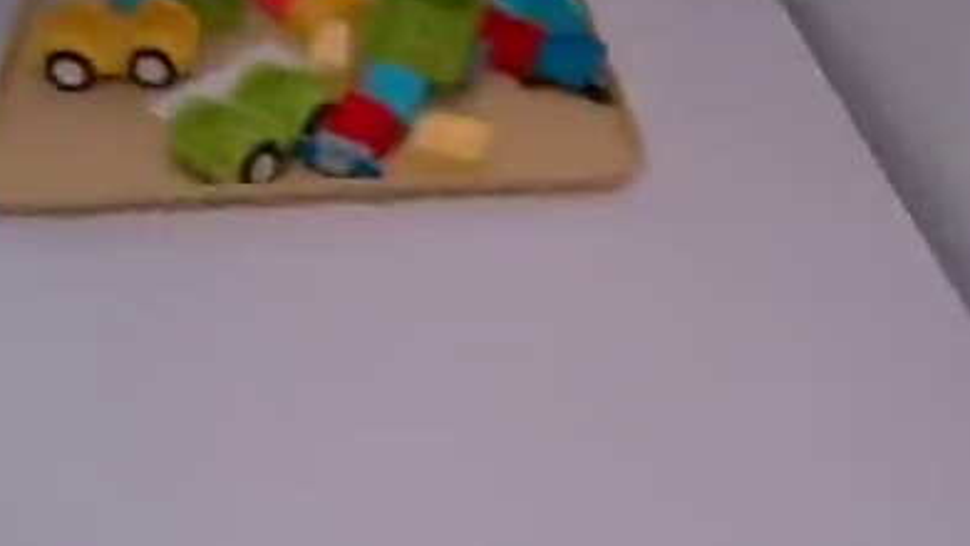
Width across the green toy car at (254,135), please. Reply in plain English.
Around 3.1 inches, I'd say.
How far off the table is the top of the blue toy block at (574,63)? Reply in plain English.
Its top is 1.2 inches up.
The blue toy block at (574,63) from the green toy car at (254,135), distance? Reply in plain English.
roughly 8.1 inches
